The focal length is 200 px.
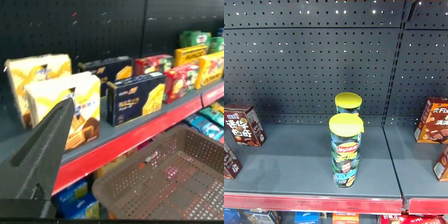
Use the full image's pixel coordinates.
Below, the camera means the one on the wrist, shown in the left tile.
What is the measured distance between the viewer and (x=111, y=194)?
17.63 inches

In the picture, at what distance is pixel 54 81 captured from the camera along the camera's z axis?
352 millimetres

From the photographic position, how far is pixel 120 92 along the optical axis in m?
0.433

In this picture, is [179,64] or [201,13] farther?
[201,13]

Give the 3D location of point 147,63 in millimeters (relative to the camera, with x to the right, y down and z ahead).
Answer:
(109, -147, 609)

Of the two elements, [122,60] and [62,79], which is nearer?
[62,79]

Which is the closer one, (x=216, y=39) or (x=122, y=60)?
(x=122, y=60)

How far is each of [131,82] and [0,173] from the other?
391mm

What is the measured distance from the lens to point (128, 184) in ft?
1.587

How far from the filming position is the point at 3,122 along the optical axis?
487mm

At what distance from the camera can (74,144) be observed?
40.5 cm

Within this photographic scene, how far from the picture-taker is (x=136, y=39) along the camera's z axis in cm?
72.1

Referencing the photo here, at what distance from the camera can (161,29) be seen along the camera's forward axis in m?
0.769

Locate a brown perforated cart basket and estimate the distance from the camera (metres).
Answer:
[190,180], 0.510 metres

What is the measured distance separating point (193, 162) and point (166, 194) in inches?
5.43

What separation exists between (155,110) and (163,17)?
42.2 cm

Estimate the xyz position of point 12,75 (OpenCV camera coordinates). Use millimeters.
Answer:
(-183, -68, 404)

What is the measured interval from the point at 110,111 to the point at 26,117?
17.7 cm
